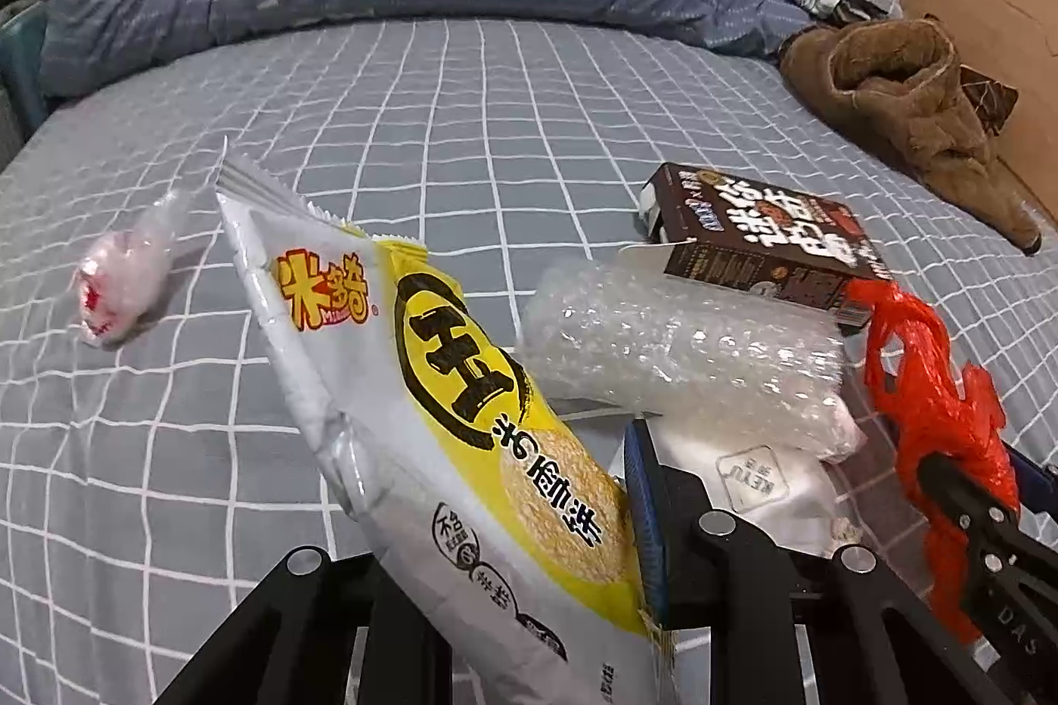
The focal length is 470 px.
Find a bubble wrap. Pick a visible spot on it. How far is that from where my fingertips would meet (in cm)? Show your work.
Where the fingertips would meet: pixel (578, 450), depth ~ 13.1 cm
Bubble wrap: pixel (703, 355), depth ~ 17.4 cm
Forward = object depth - fingertip depth = 17.4 - 13.1 = 4.3 cm
Right of the fingertips ~ 4.8 cm
Down from the fingertips ~ -2.5 cm
Distance = sqrt(forward**2 + right**2 + down**2) = sqrt(4.3**2 + 4.8**2 + (-2.5)**2) = 6.9 cm
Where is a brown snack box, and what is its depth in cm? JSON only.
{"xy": [724, 229], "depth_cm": 23.7}
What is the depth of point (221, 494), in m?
0.147
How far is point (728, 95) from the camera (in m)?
0.547
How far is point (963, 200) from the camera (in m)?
0.484
